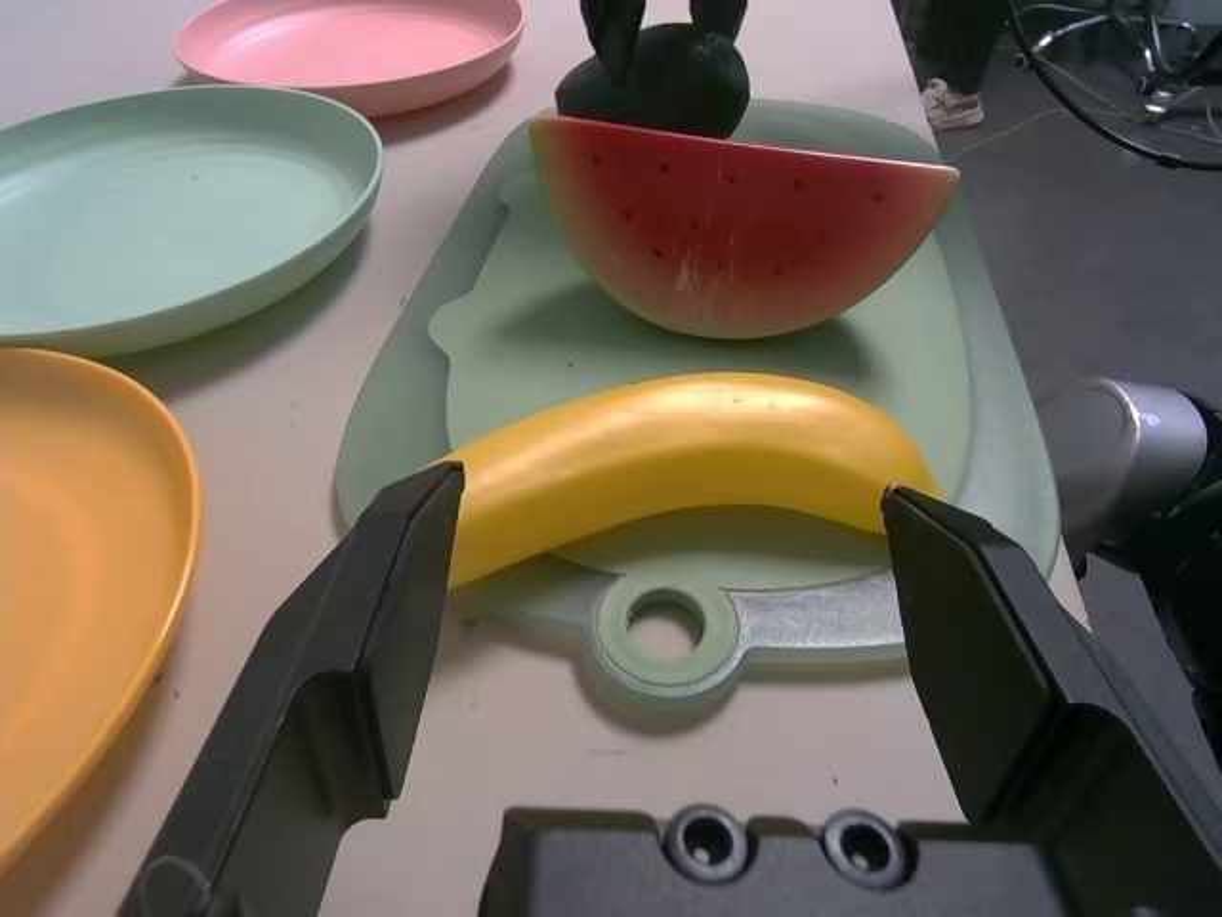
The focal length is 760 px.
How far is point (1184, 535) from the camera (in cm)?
41.5
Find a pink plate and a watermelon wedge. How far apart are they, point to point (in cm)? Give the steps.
Pink plate: at (379, 56), depth: about 44.8 cm
Watermelon wedge: at (715, 237), depth: about 23.8 cm
Offset across the image: about 24.3 cm
Depth offset = 44.8 - 23.8 = 21.0 cm
Total distance = sqrt(offset across the image^2 + depth offset^2) = sqrt(24.3^2 + 21.0^2) = 32.1 cm
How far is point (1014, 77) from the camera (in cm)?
237.4
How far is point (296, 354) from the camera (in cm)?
26.9
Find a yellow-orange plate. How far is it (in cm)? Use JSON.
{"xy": [100, 482], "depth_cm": 22.0}
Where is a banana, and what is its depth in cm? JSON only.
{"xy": [617, 457], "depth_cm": 18.8}
